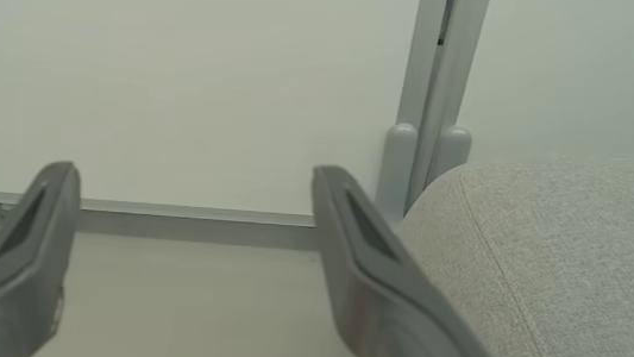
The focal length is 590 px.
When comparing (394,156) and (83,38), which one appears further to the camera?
(394,156)

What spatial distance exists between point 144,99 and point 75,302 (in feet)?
0.94

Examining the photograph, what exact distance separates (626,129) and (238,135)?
47.6cm

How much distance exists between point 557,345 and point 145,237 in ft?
2.11

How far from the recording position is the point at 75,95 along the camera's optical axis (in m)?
0.73

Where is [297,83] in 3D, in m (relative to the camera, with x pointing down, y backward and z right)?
(-0.120, -0.751, -0.024)

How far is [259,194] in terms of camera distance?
2.734 ft

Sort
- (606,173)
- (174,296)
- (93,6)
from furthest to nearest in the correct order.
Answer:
(174,296) > (93,6) > (606,173)

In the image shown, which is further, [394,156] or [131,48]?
[394,156]

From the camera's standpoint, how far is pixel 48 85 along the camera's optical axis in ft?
2.35

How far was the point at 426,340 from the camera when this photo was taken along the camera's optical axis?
0.267 feet

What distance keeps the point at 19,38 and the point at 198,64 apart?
0.23 m

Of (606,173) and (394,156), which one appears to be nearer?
(606,173)

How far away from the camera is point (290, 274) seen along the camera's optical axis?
85.2cm

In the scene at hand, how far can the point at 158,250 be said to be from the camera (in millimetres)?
853

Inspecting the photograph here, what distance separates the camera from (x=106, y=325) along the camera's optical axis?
71.8cm

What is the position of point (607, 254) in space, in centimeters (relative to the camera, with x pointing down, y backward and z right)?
(4.5, -40.7, 17.2)

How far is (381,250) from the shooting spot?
9.7 cm

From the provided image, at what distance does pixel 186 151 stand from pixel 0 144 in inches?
10.56

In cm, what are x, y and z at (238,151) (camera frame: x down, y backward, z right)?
(-3.5, -79.4, -10.5)

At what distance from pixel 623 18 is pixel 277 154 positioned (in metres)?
0.43

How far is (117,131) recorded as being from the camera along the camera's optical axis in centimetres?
76.1

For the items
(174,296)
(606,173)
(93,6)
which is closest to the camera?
(606,173)
